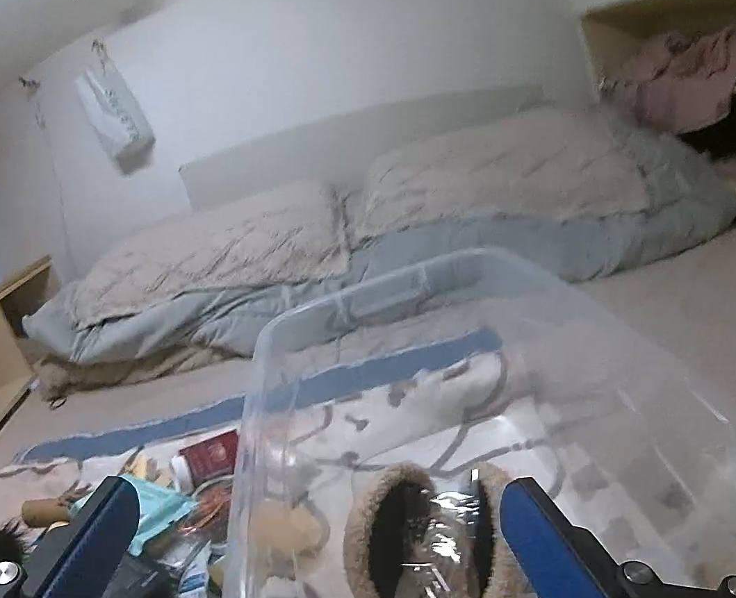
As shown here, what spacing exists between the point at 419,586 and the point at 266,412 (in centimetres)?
17.6

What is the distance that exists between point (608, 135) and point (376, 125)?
63.4cm

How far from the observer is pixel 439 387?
0.552 meters

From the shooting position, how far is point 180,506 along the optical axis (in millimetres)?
388

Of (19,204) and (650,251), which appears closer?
(650,251)

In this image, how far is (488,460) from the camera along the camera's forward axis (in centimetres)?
43.0

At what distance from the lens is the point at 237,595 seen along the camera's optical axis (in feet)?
0.480

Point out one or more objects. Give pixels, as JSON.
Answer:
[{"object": "clear plastic bin", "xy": [493, 436]}]

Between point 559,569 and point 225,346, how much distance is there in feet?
2.681

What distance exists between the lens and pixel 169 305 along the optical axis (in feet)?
2.669

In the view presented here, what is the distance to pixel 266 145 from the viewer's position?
45.21 inches

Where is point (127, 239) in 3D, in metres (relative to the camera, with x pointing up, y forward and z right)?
(0.170, 0.980, -0.611)

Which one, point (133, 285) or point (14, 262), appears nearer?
point (133, 285)

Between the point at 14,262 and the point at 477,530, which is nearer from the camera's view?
the point at 477,530

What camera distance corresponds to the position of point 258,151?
1.151m

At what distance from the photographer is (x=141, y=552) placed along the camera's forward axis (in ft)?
1.051

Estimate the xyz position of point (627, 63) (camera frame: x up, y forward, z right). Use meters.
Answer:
(0.770, 1.027, 0.829)

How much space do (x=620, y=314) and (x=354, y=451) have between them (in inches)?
19.05
